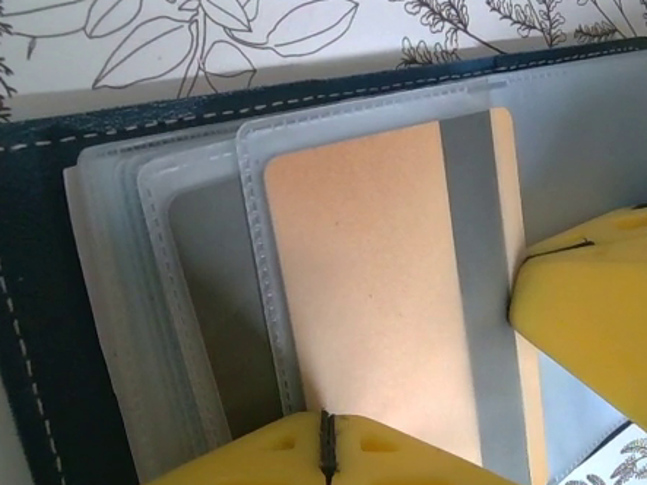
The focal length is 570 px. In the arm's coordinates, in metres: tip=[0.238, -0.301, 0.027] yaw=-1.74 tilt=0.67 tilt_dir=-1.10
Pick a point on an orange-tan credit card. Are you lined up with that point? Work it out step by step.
Orange-tan credit card: pixel (384, 281)
Where the gripper would land if lowered vertically: (287, 418)
Gap right in the picture ≈ 0.014 m
Gap up in the picture ≈ 0.026 m
Picture right, in the arm's axes = (cos(yaw), sin(yaw)) = (cos(-1.74), sin(-1.74)) = (-0.168, -0.986)
Picture up, in the arm's axes = (-sin(yaw), cos(yaw)) = (0.986, -0.168)
Move = gap right × picture right + gap up × picture up = 0.014 × (-0.168, -0.986) + 0.026 × (0.986, -0.168) = (0.023, -0.018) m
New position = tip + move = (0.238, -0.301) + (0.023, -0.018) = (0.261, -0.319) m
Distance to move = √(0.023² + (-0.018)²) = 0.029 m
Lined up (within 0.02 m)? 0.029 ≥ 0.02, so no
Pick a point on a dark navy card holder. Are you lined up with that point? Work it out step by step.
Dark navy card holder: pixel (6, 281)
Where the gripper would land if lowered vertically: (287, 418)
Gap right in the picture ≈ -0.045 m
Gap up in the picture ≈ 0.031 m
Picture right, in the arm's axes = (cos(yaw), sin(yaw)) = (cos(-1.74), sin(-1.74)) = (-0.168, -0.986)
Picture up, in the arm's axes = (-sin(yaw), cos(yaw)) = (0.986, -0.168)
Move = gap right × picture right + gap up × picture up = -0.045 × (-0.168, -0.986) + 0.031 × (0.986, -0.168) = (0.038, 0.039) m
New position = tip + move = (0.238, -0.301) + (0.038, 0.039) = (0.276, -0.262) m
Distance to move = √(0.038² + 0.039²) = 0.054 m
Lined up (within 0.02 m)? 0.054 ≥ 0.02, so no
